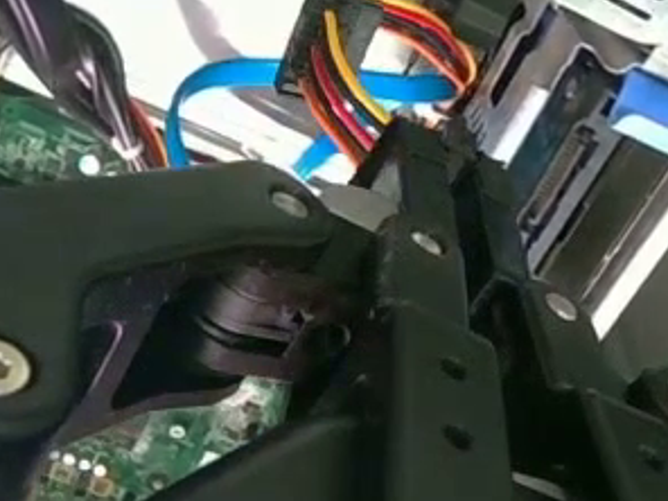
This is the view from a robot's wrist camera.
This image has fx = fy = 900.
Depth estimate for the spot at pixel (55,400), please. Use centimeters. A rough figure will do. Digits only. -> 7
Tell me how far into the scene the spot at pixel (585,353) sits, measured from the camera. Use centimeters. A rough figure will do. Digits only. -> 12
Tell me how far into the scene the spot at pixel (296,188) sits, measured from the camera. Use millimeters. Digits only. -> 117
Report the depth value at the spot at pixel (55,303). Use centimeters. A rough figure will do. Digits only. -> 8
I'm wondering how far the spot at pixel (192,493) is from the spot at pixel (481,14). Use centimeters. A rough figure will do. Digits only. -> 11
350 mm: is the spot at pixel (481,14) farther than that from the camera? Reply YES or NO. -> NO
